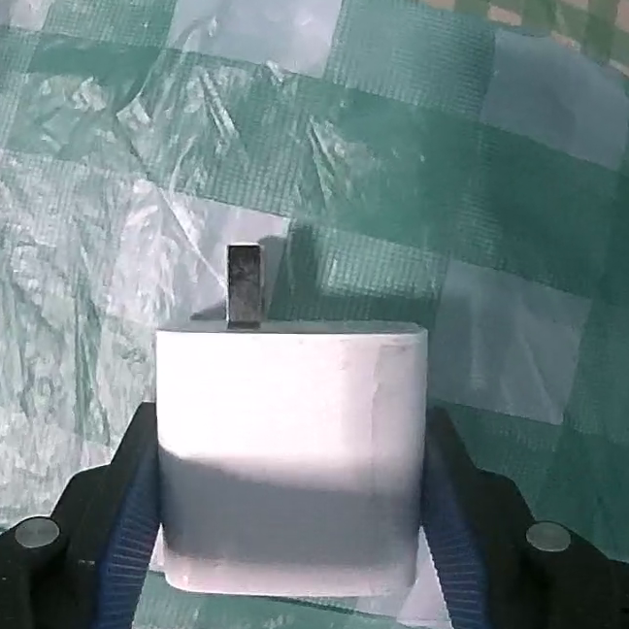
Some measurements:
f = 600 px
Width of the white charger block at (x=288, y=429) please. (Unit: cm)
4.5
